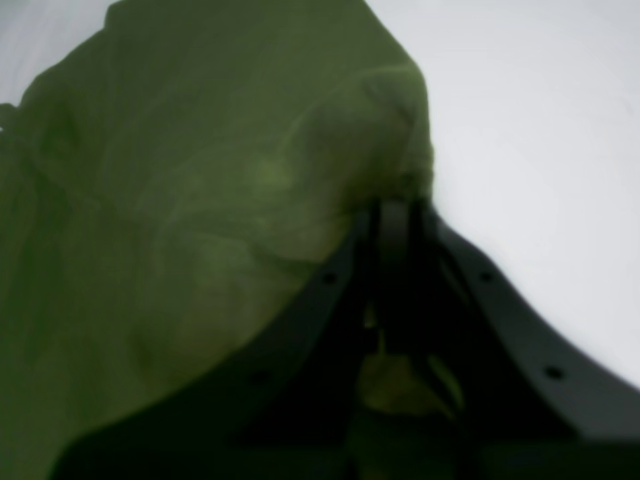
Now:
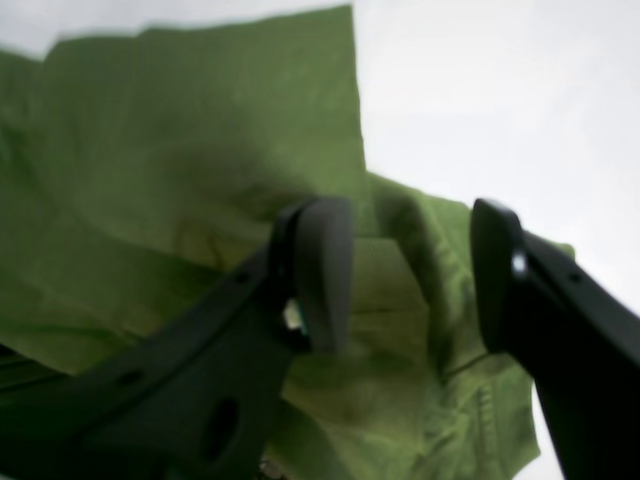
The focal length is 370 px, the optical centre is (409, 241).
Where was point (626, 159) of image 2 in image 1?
out of view
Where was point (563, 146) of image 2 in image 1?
out of view
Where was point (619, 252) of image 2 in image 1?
out of view
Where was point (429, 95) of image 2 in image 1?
out of view
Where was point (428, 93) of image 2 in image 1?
out of view
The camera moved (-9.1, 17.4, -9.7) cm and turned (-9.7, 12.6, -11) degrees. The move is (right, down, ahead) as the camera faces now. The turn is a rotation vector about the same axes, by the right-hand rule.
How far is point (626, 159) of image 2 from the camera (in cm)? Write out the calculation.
Same point in image 1: out of view, so can't triangulate
Estimated depth ~ 20.0 cm
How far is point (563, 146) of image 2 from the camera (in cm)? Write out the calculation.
Same point in image 1: out of view, so can't triangulate
Estimated depth ~ 20.0 cm
